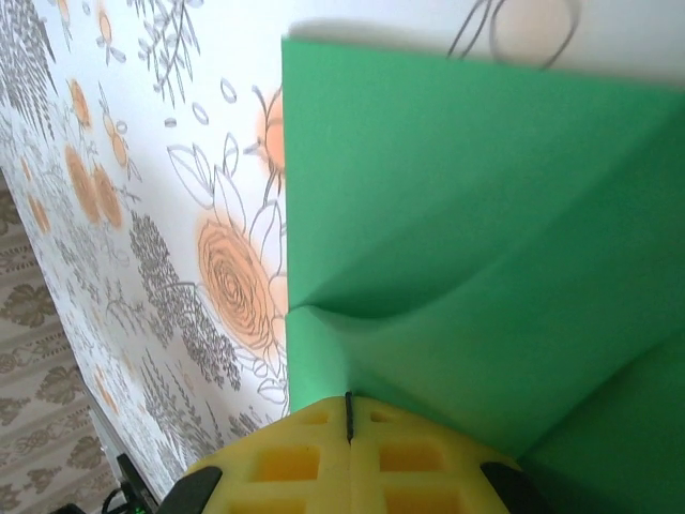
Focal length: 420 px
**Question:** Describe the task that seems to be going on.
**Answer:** The gripper seems to be handling or folding a green sheet on a flower-patterned surface.

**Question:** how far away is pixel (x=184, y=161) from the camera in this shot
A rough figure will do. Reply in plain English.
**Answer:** It's roughly 0.12 m from the lens.

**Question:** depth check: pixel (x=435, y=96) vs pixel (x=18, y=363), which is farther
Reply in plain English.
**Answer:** The more distant is pixel (x=18, y=363).

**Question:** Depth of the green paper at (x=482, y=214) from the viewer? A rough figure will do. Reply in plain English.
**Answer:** I'd say 0.05 m.

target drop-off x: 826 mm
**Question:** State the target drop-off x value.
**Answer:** The target drop-off x value is 826 mm.

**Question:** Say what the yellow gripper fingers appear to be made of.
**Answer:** They appear to be made of molded plastic or a rubbery material.

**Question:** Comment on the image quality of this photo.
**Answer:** The photo is a little soft and grainy, but the main shapes are clear.

